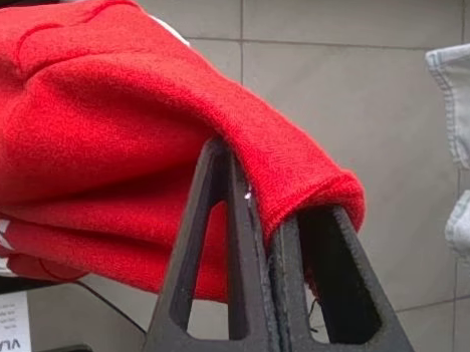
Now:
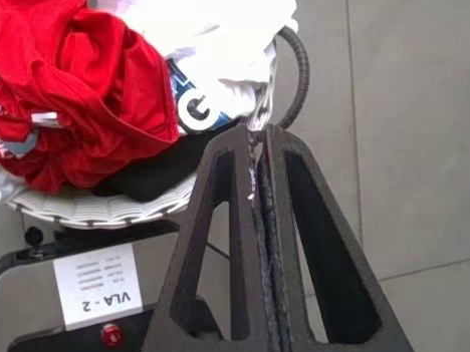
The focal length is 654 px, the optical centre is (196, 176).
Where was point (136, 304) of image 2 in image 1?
[25, 351]
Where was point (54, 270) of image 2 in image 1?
out of view
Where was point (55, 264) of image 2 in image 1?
out of view
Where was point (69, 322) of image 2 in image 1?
out of view
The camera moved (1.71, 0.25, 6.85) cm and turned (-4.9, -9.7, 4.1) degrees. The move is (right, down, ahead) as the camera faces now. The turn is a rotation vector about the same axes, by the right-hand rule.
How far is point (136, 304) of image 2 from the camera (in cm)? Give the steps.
Match in image 1: (25, 351)
Lens distortion: small
Without the rotation = (25, 351) rotated by (4.9, 9.7, -4.1) degrees = (152, 296)
Parallax in x = 152 - 136 = 16 px
Pixels from centre = 152 - 196 = -44 px
Depth = (focal length * move right - pixels from centre * move ahead) / parallax = (654 * 1.71 - (-44) * 6.85) / 16 = (1118.34 - (-301.4)) / 16 = 1419.74 / 16 = 88.7 cm
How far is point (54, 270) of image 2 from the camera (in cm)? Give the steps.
Match in image 1: out of view, so can't triangulate
Depth: about 83.5 cm
